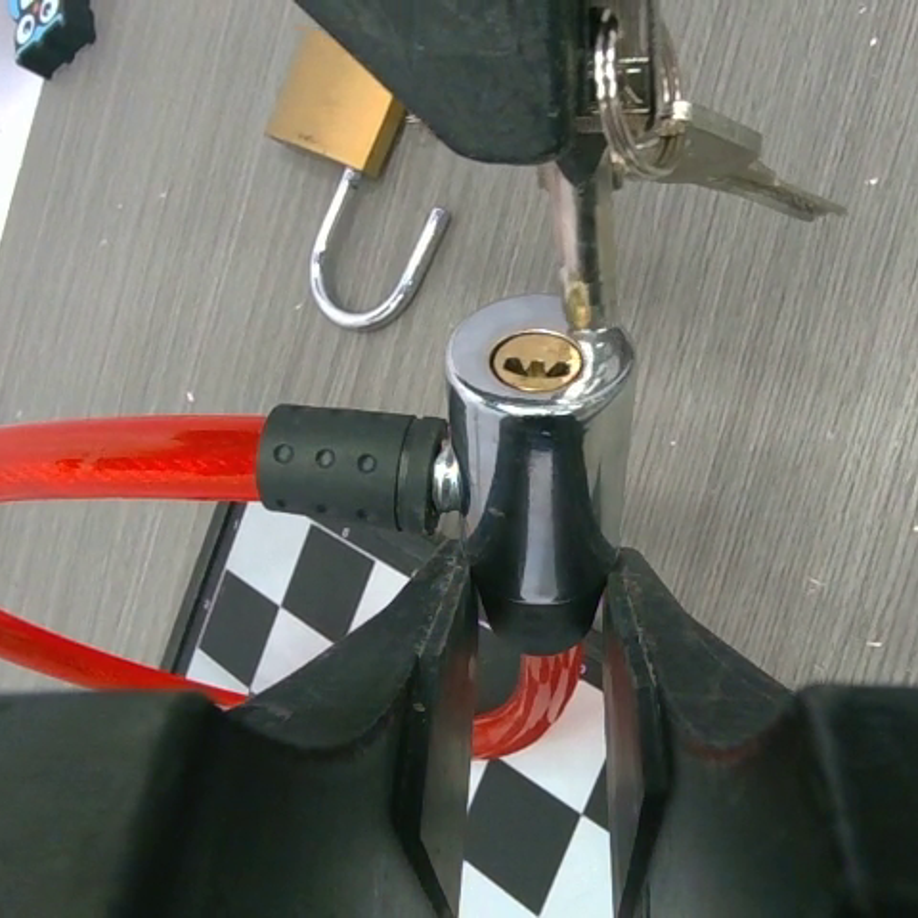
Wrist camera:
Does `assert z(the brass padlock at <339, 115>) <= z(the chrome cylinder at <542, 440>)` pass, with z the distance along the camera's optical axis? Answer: no
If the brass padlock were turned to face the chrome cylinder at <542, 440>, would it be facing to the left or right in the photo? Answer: right
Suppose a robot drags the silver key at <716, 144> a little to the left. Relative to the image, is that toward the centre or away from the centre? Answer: toward the centre
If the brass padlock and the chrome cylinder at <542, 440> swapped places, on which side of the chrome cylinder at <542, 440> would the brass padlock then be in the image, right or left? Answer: right
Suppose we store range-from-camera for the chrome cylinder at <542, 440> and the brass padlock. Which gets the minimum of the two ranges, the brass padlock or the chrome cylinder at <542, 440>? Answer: the chrome cylinder
